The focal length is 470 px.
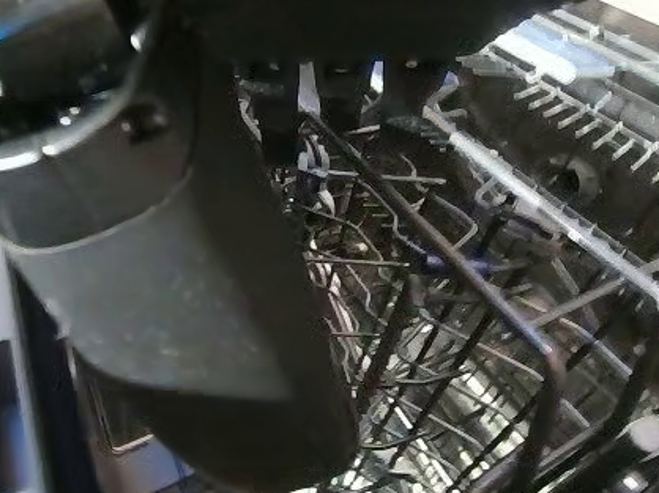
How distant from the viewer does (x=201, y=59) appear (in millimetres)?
58

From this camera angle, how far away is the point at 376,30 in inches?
2.51

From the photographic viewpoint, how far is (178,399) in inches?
2.90

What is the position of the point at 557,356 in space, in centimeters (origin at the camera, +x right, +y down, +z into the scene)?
(4.3, 2.1, 9.2)

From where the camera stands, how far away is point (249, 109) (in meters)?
0.131

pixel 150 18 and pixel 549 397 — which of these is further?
pixel 549 397

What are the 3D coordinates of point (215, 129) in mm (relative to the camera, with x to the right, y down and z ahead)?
(-15, -15, 60)

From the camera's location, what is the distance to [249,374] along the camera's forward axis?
0.075m

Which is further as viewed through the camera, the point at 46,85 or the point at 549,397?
the point at 549,397

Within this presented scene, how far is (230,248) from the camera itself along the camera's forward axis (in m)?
0.064

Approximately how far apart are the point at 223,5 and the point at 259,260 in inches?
1.30

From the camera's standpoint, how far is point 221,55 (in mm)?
65

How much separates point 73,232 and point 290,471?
6.9 centimetres

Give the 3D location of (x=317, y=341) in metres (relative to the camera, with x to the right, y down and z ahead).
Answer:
(-0.002, 0.017, 0.085)

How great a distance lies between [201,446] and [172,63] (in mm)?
65

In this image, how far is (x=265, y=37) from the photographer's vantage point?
66mm

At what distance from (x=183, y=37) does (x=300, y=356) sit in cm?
5.2

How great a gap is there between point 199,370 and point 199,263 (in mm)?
19

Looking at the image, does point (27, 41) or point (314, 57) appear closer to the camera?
point (27, 41)

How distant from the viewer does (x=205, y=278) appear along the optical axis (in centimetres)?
6.3
